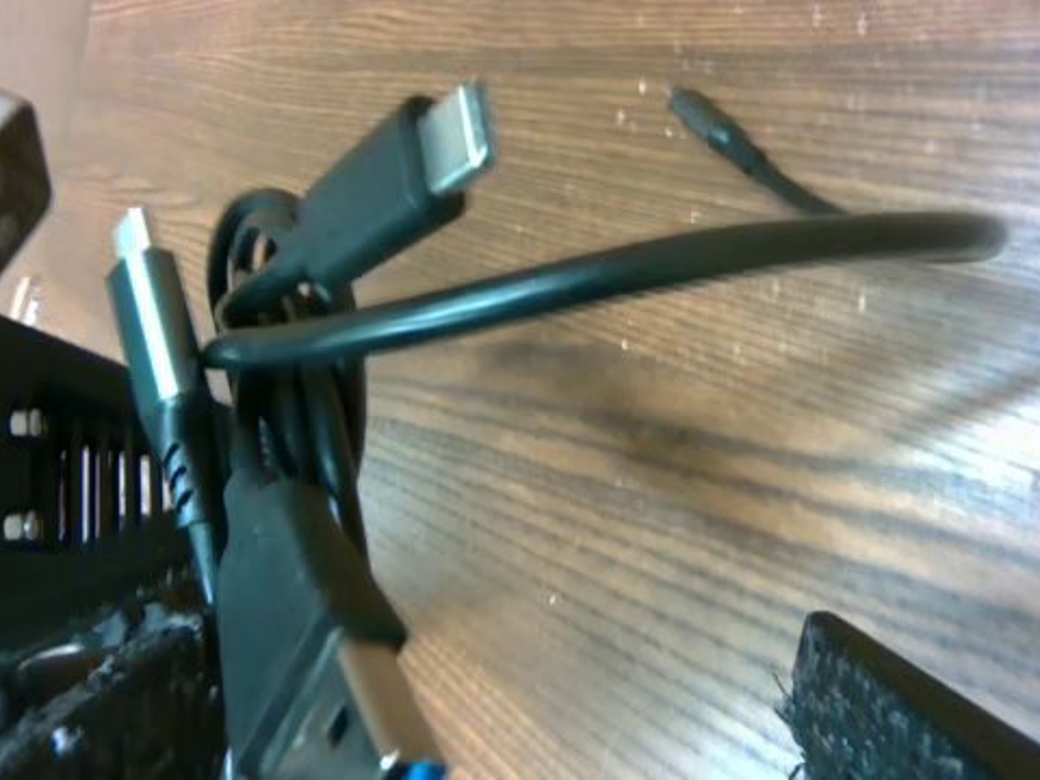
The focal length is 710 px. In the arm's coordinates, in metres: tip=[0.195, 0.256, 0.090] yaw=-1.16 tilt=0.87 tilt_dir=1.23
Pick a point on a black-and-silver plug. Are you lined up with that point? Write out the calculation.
Black-and-silver plug: pixel (172, 391)
Where the gripper would land if lowered vertically: (804, 570)
Error right in the image ≈ -0.057 m
Error up in the image ≈ 0.036 m
Image right, in the arm's axes = (cos(yaw), sin(yaw)) = (cos(-1.16), sin(-1.16)) = (0.399, -0.917)
Image up, in the arm's axes = (-sin(yaw), cos(yaw)) = (0.917, 0.399)
Move = error right × image right + error up × image up = -0.057 × (0.399, -0.917) + 0.036 × (0.917, 0.399) = (0.010, 0.067) m
Goal = tip + move = (0.195, 0.256) + (0.010, 0.067) = (0.205, 0.323) m
Length of the move = √(0.010² + 0.067²) = 0.068 m
Lined up (within 0.02 m)? 0.068 ≥ 0.02, so no
